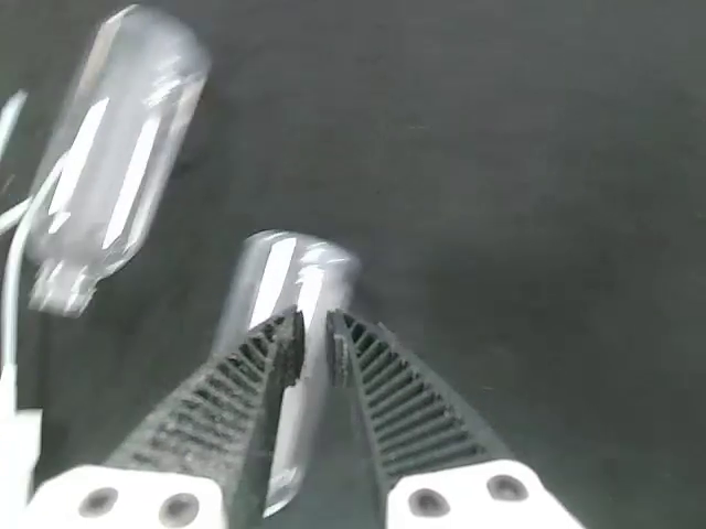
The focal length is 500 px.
how far apart the surface at <170, 120> and the surface at <519, 486>
Roughly is fine. Answer: I'd say 18 cm.
Checking: how far is the surface at <73, 263> from the surface at <201, 189>? Roughly is fine. Answer: It's about 6 cm.
What depth does the camera see the surface at <170, 120> at? Roughly is fine. Answer: The depth is 20 cm.
what is distance of the surface at <74, 169> to the camera
Roughly is fine. Answer: Estimated at 19 cm.
What distance is there between the surface at <653, 342> and the surface at <111, 324>? Roughly is fine. Answer: The distance is about 22 cm.
At what distance from the camera does the surface at <201, 189> appear? Roughly is fine. Answer: It's about 21 cm away.
